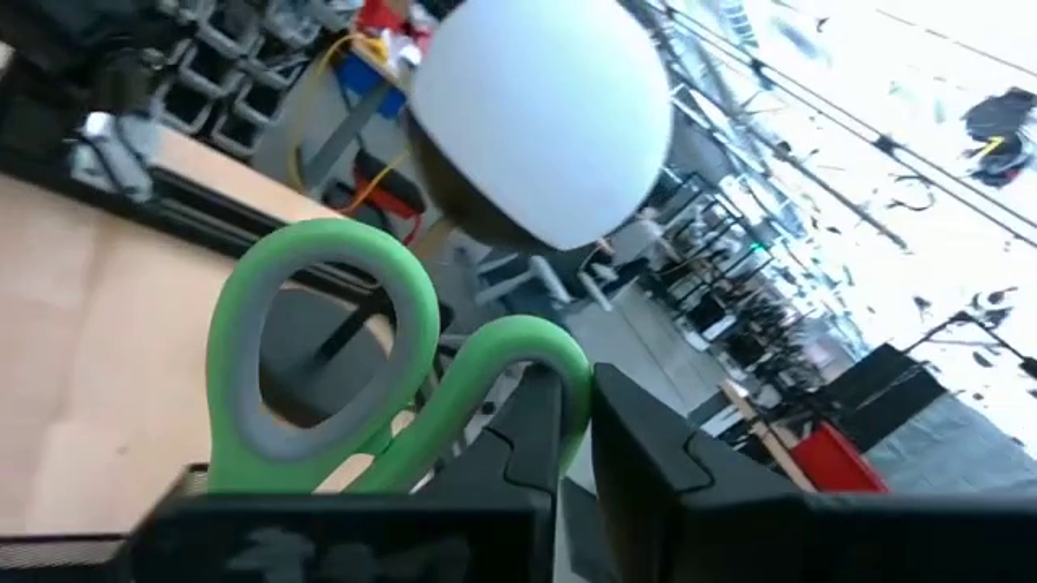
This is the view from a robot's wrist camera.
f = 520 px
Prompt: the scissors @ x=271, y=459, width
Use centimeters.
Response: 4.0 cm

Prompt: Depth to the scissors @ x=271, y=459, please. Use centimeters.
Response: 9.6 cm

